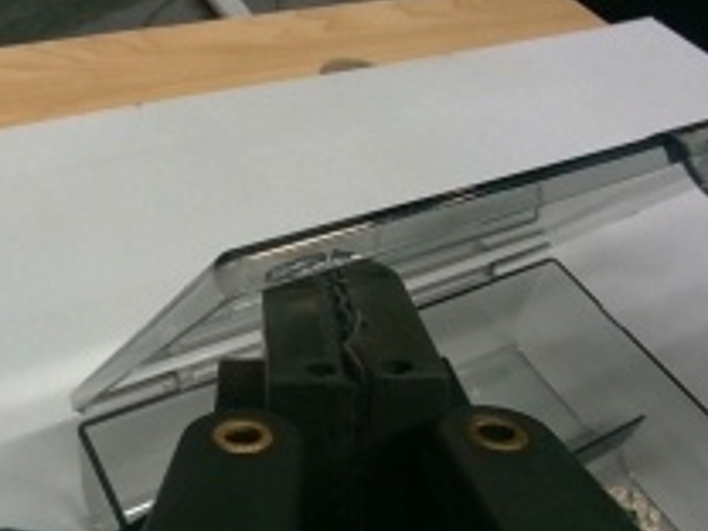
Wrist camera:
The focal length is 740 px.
> Camera-to-spot at pixel 59,134 range? [millimeters]
326 millimetres
> Camera-to-spot at pixel 379,365 range? [millimeters]
79 millimetres
> Camera-to-spot at pixel 566,151 range? [millimeters]
422 millimetres
> Camera-to-spot at pixel 645,66 range? [millimeters]
519 millimetres
> Camera-to-spot at pixel 178,277 range? [millimeters]
286 millimetres
